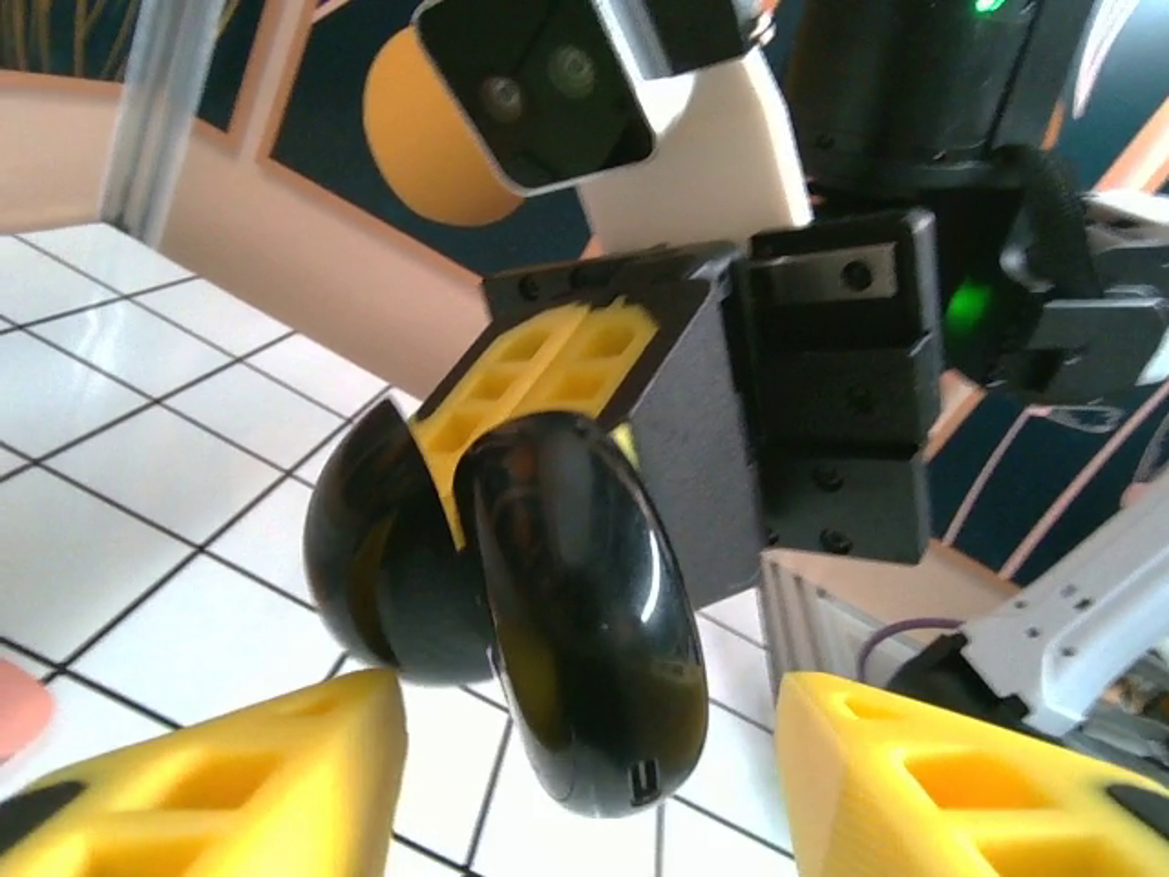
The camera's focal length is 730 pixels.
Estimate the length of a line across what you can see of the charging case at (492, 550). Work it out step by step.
Actual span ≈ 5.4 cm
Opposite edges: (343, 442), (708, 707)
Apparent span = √((708 - 343)² + (707 - 442)²) = 451 px
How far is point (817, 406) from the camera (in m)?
0.145
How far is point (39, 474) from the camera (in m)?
0.388
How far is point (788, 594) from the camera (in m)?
0.722
